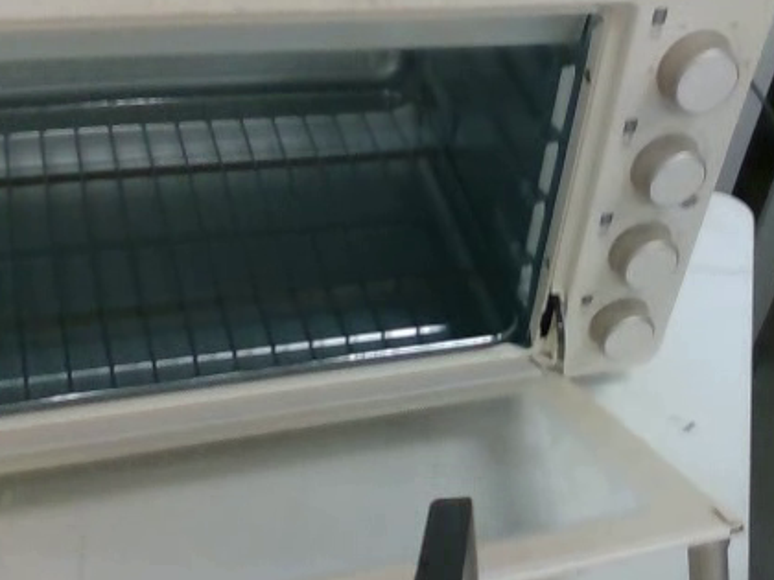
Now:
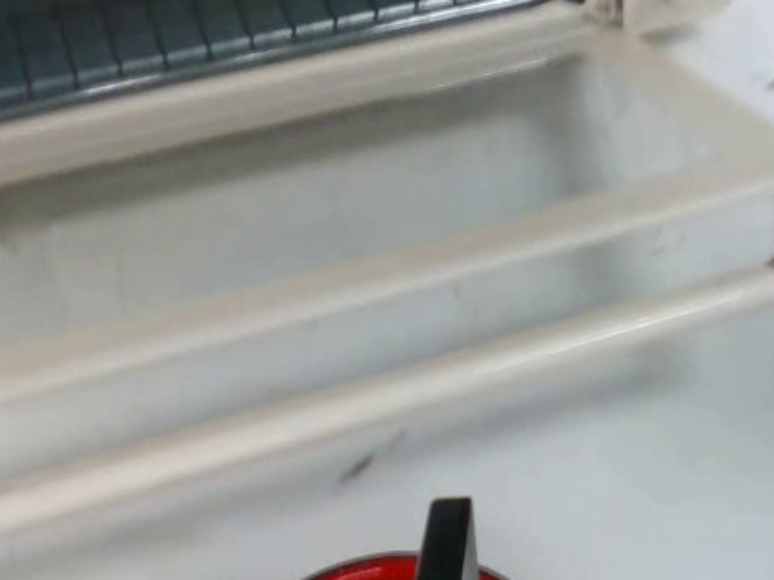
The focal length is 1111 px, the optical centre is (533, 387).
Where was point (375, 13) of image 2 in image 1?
[346, 342]
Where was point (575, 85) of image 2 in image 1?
[517, 415]
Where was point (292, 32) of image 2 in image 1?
[272, 352]
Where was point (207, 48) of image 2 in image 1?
[193, 359]
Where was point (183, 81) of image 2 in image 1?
[168, 391]
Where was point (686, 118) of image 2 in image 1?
[614, 466]
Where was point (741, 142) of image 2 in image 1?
[660, 495]
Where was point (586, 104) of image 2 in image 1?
[525, 433]
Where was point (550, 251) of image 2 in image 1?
out of view
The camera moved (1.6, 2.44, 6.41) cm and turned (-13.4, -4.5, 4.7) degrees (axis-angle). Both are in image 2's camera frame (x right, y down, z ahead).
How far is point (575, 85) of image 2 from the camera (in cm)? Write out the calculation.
Match in image 1: (517, 415)
Lens distortion: small
With the camera's turn undone = (517, 415) rotated by (13.4, 4.5, -4.7) degrees = (597, 149)
Disparity in y = 149 − 85 = 64 px
Pixels from centre = 149 − 387 = -238 px
Depth = (focal length × move down − pixels from centre × move ahead) / disparity = (1111 × 2.44 − (-238) × 6.41) / 64 = (2710.84 − (-1525.58)) / 64 = 4236.42 / 64 = 66.2 cm
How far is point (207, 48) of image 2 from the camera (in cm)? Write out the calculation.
Match in image 1: (193, 359)
Lens distortion: small
With the camera's turn undone = (193, 359) rotated by (13.4, 4.5, -4.7) degrees = (266, 121)
Disparity in y = 121 − 48 = 73 px
Pixels from centre = 121 − 387 = -266 px
Depth = (focal length × move down − pixels from centre × move ahead) / disparity = (1111 × 2.44 − (-266) × 6.41) / 73 = (2710.84 − (-1705.06)) / 73 = 4415.9 / 73 = 60.5 cm
